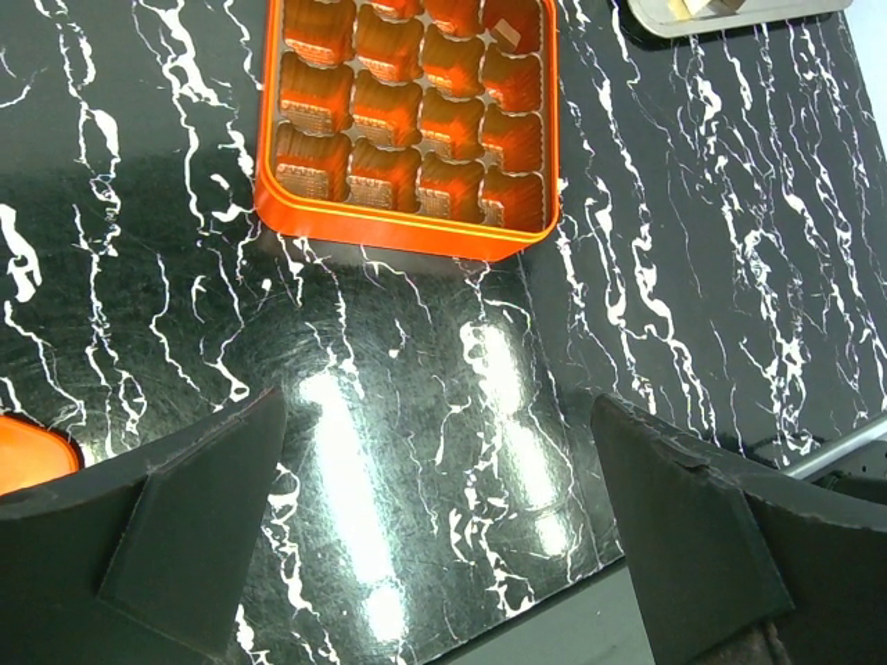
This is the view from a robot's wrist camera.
would 9.3cm of forward travel leave the gripper short of the orange box located at (380, 160) -> Yes
In which direction and by how much should the end effector translate sideways to align with the orange box located at (380, 160), in centimeters? Digits only. Positive means right. -> -4.0
